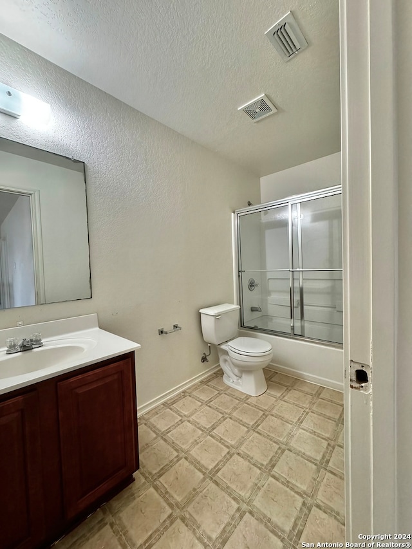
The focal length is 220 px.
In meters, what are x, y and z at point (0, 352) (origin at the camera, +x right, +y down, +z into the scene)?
(-1.07, 0.40, 1.15)

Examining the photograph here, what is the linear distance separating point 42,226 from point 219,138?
1745 millimetres

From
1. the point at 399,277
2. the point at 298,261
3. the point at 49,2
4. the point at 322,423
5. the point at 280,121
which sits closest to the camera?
the point at 399,277

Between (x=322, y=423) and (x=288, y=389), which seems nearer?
(x=322, y=423)

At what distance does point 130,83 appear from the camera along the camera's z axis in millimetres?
1539

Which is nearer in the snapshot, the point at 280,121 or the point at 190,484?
the point at 190,484

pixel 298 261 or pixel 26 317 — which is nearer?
pixel 26 317

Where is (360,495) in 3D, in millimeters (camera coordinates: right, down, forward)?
(314, 450, 453)

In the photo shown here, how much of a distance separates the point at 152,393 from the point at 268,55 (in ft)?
8.37

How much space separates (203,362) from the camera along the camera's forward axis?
91.7 inches

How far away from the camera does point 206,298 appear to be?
2.38m

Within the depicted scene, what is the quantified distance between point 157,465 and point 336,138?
122 inches

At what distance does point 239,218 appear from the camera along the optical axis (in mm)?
2734

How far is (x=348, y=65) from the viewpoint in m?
0.42

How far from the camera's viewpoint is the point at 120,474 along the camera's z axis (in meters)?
1.14

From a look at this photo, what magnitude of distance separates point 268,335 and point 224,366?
632mm

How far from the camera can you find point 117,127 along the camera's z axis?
1.68 m

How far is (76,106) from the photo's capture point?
58.3 inches

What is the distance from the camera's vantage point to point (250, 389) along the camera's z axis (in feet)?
6.63

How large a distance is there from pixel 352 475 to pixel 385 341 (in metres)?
0.31

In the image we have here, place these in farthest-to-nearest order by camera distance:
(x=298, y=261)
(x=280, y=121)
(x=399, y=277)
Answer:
1. (x=298, y=261)
2. (x=280, y=121)
3. (x=399, y=277)

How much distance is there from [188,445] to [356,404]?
1.42m

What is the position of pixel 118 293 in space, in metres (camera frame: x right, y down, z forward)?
(-0.66, 0.15, 1.68)
